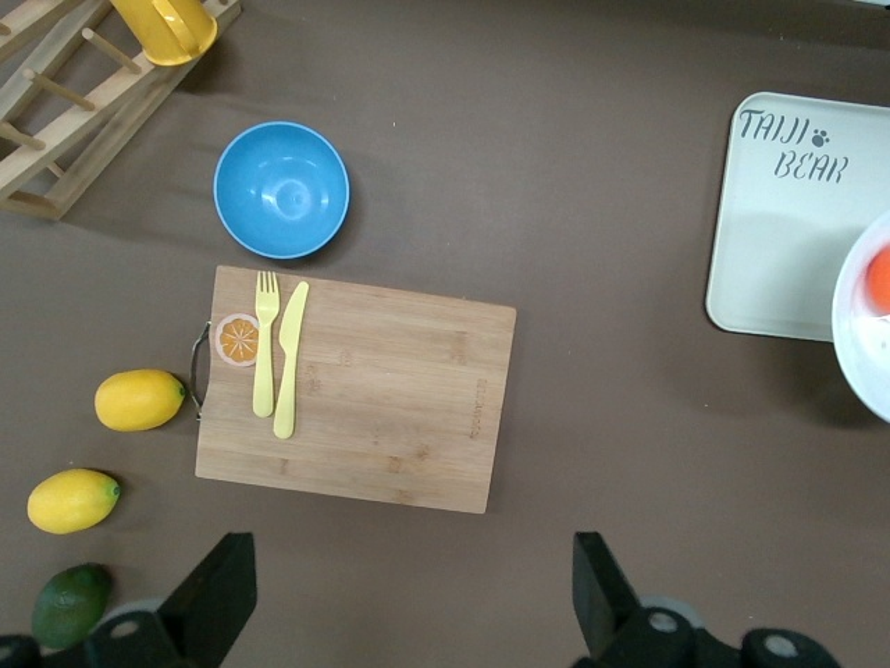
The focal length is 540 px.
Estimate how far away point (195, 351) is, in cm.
59.8
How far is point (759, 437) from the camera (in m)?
0.630
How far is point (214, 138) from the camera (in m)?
0.579
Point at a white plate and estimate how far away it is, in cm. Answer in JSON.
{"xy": [808, 160], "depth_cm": 60.1}
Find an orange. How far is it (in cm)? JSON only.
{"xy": [239, 327], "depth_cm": 58.1}
